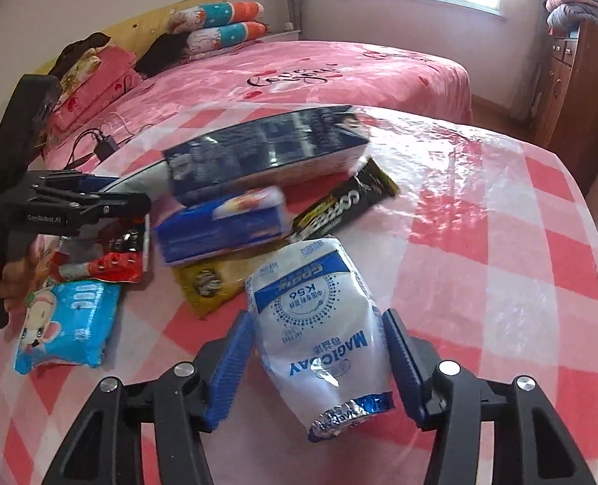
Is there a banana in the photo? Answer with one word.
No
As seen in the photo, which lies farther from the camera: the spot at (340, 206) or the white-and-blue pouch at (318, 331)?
The spot at (340, 206)
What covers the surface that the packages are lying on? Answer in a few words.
A red-and-white checked tablecloth
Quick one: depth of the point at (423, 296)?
13.5 centimeters
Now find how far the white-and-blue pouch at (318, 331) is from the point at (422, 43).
253.4 centimeters
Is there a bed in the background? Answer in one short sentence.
Yes, there is a bed in the background.
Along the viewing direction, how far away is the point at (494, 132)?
24.3 centimeters
